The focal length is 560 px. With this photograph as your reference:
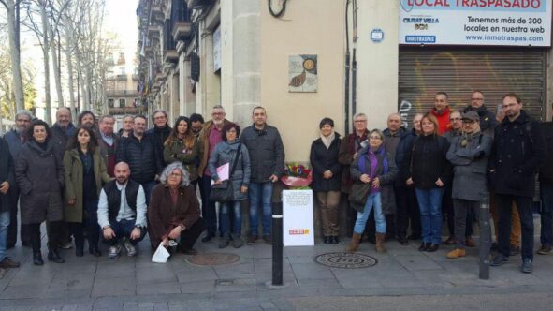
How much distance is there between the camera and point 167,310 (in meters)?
5.48

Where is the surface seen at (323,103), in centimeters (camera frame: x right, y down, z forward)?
(73, -81, 874)

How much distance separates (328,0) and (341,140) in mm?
2271

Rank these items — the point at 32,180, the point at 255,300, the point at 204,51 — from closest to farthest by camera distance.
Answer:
the point at 255,300 → the point at 32,180 → the point at 204,51

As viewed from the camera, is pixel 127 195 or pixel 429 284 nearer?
pixel 429 284

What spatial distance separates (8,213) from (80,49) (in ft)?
101

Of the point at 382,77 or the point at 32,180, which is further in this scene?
the point at 382,77

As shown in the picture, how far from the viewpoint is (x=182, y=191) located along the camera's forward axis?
7.54m

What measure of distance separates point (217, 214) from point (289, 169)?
1.94 m

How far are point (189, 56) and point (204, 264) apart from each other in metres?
9.95

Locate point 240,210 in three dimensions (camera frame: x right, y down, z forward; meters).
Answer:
(-0.53, 0.80, 8.19)

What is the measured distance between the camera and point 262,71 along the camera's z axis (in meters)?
8.64

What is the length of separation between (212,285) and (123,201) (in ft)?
6.65

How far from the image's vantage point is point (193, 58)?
556 inches

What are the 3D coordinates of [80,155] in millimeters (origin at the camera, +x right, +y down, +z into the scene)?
(-2635, -7, 7465)

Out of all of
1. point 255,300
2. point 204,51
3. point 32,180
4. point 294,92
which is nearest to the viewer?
point 255,300

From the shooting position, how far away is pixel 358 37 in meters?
8.73

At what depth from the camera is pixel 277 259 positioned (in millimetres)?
6226

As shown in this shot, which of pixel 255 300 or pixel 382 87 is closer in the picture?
pixel 255 300

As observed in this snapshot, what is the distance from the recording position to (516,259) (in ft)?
24.4

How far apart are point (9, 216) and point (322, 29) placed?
5213 mm

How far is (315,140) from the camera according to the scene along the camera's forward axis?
27.6 ft

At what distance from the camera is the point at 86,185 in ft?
24.7
